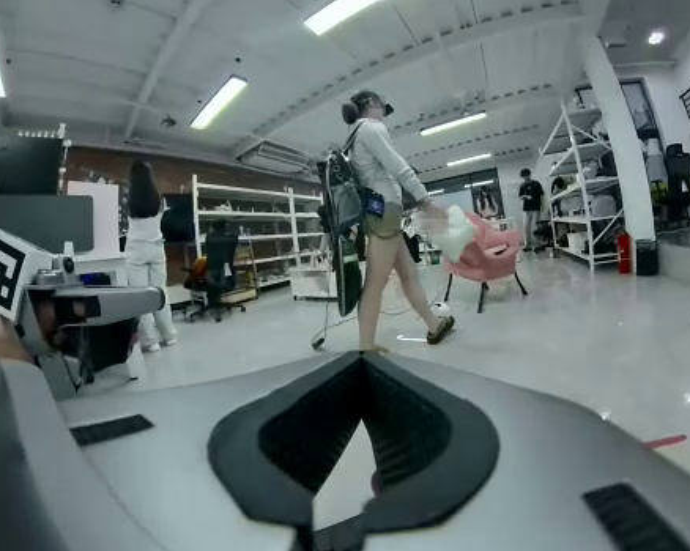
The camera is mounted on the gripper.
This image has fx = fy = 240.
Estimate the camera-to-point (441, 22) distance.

Somewhere near 1.5 metres.

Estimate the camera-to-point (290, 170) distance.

Somewhere near 5.2 metres.

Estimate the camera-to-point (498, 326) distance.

Somewhere near 1.5 metres.

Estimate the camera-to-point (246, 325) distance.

Somewhere near 2.4 metres.

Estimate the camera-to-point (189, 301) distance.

Somewhere near 3.8 metres.

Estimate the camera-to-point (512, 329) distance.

Somewhere near 1.4 metres.

